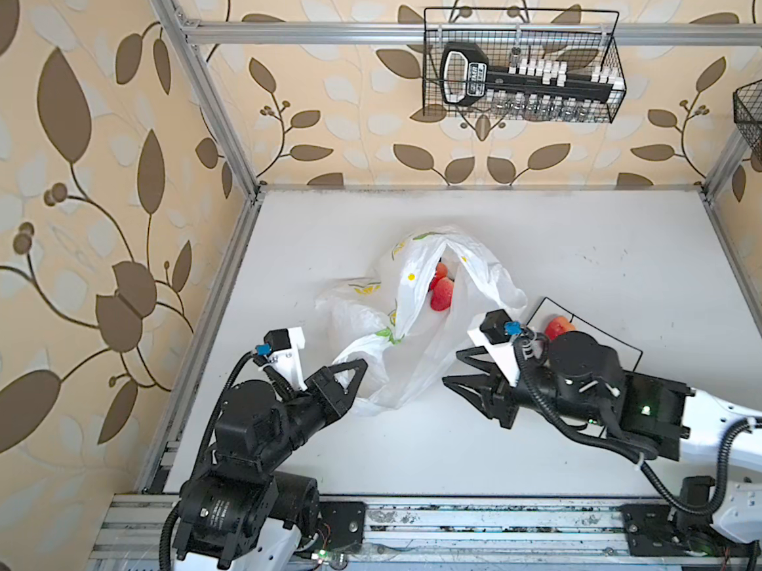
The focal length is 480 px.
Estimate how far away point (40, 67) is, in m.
0.647
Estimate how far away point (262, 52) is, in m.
0.988
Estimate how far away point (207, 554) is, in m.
0.486
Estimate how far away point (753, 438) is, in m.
0.472
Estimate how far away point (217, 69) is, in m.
1.022
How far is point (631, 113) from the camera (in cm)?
109.2
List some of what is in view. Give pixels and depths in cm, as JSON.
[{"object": "black handled tool in basket", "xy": [467, 77], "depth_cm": 86.0}]
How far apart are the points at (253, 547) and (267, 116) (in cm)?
87.7
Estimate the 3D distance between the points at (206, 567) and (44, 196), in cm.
51.9
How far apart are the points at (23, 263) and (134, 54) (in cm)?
42.0
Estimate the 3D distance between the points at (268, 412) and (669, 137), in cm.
103.2
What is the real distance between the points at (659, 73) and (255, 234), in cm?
97.6
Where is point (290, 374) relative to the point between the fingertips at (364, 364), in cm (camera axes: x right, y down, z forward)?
-8.5, -0.7, -7.4
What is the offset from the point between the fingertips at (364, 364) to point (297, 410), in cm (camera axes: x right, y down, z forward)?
-6.6, 2.8, -10.8
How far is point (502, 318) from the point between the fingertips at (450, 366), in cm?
14.0
